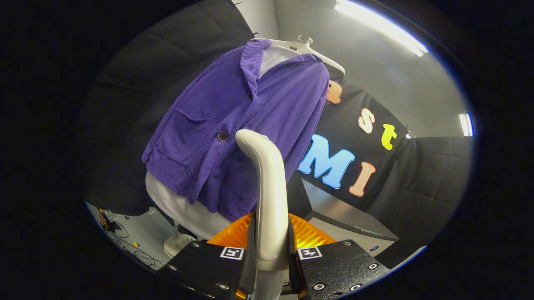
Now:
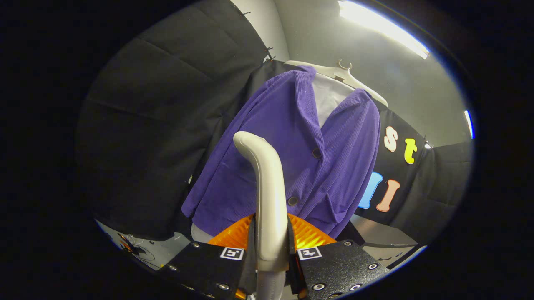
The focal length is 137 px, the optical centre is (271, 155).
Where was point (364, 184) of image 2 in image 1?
[305, 132]
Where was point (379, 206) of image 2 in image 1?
[351, 189]
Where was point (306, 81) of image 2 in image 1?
[254, 48]
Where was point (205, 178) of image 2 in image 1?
[163, 124]
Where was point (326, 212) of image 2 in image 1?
hidden
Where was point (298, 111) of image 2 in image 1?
[239, 67]
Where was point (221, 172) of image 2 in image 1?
[174, 118]
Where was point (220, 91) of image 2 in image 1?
[200, 68]
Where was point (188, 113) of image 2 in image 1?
[168, 86]
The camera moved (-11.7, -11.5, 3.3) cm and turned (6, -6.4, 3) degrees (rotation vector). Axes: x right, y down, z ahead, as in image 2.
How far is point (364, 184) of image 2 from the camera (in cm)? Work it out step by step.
Match in image 1: (305, 132)
Lens distortion: too large to triangulate
Depth ≈ 27.1 cm
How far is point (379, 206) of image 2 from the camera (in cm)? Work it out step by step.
Match in image 1: (351, 189)
Lens distortion: too large to triangulate
Depth ≈ 70.8 cm
